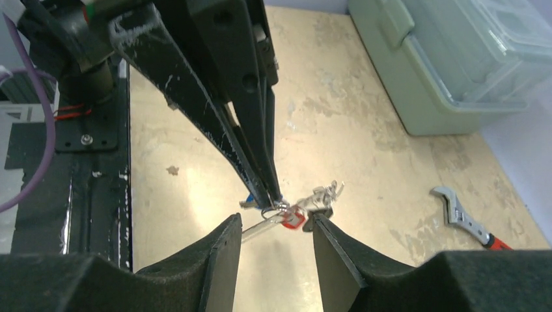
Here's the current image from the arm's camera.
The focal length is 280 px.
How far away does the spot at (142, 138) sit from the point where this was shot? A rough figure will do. about 399 mm
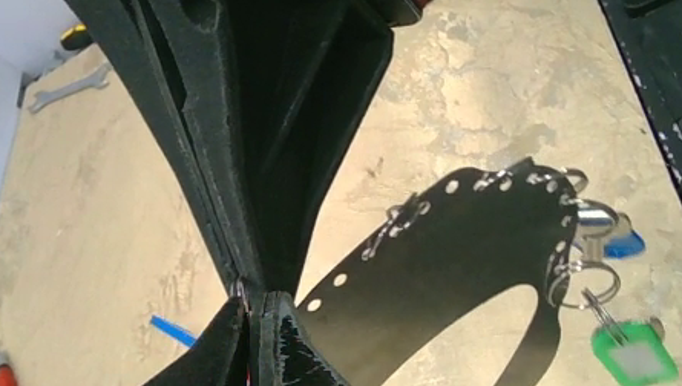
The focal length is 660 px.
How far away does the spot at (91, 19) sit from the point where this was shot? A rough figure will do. about 141 mm
